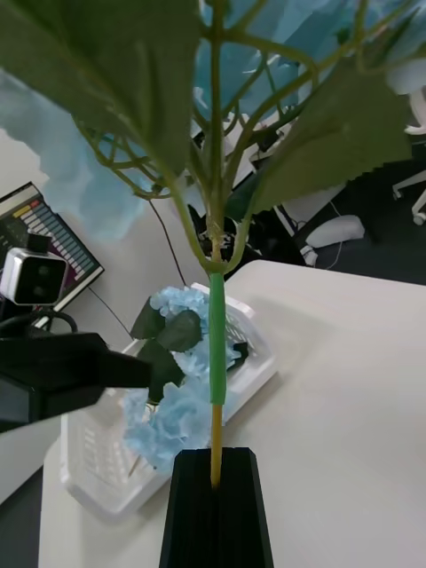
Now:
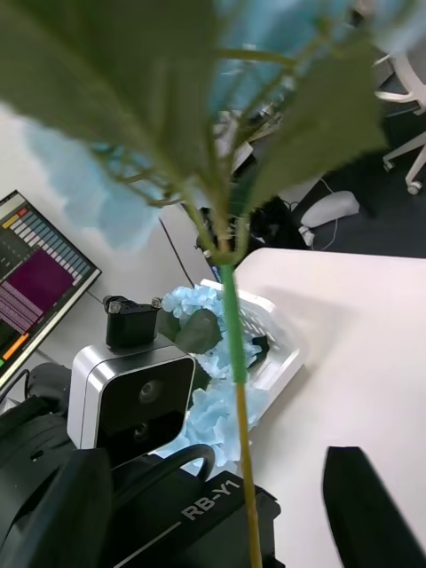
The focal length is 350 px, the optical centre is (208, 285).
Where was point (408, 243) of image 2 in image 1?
[408, 272]
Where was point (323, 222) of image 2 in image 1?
[328, 243]
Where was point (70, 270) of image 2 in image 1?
[74, 264]
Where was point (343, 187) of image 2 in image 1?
[351, 212]
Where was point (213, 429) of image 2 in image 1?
[179, 423]
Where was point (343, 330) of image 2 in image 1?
[320, 344]
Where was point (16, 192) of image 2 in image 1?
[30, 183]
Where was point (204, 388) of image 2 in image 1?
[177, 383]
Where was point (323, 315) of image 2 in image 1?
[303, 328]
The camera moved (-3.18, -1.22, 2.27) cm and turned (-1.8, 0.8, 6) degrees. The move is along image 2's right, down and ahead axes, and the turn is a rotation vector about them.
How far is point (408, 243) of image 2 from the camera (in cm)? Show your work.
In image 1: (408, 272)
Lens distortion: small
With the camera's turn undone = (408, 272) rotated by (1.8, -0.8, -6) degrees = (399, 241)
Disparity in x = 399 - 408 = -9 px, too small to triangulate
Depth by eye ~ 165.9 cm
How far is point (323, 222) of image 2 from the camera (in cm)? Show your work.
In image 1: (328, 243)
Lens distortion: small
With the camera's turn undone = (328, 243) rotated by (1.8, -0.8, -6) degrees = (318, 220)
Disparity in x = 318 - 323 = -5 px, too small to triangulate
Depth by eye ~ 227.3 cm
